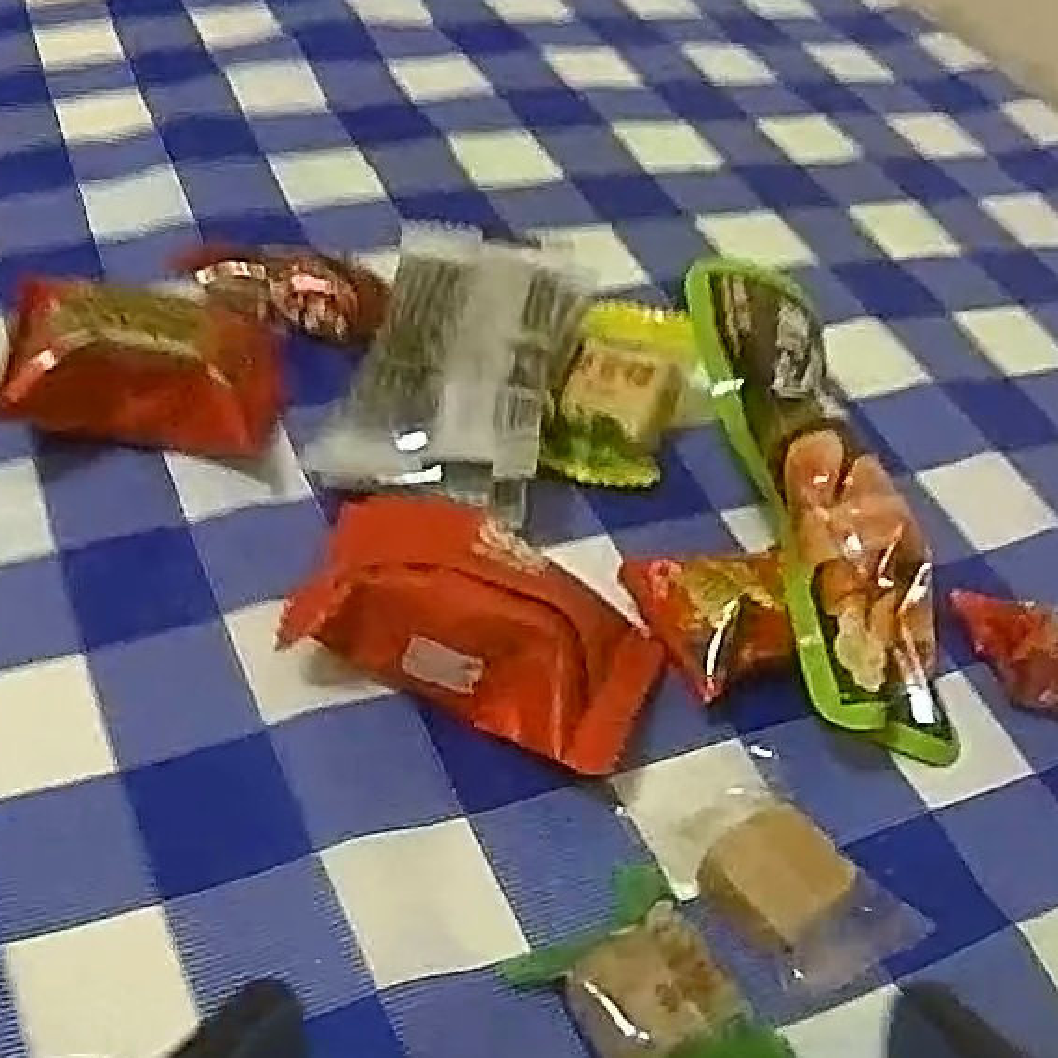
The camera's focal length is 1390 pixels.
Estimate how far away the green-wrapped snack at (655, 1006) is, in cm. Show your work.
Actual size ~ 2.3 cm
Endpoints: (596, 1053), (716, 959)
Size in pixels = sqrt((716 - 596)**2 + (1053 - 959)**2) = 152 px
Distance from the camera = focal length * actual size / size in pixels = 1390 * 2.3 / 152 = 21.0 cm
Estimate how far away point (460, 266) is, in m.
0.312
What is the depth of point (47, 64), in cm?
39.0
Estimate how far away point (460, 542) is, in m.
0.246
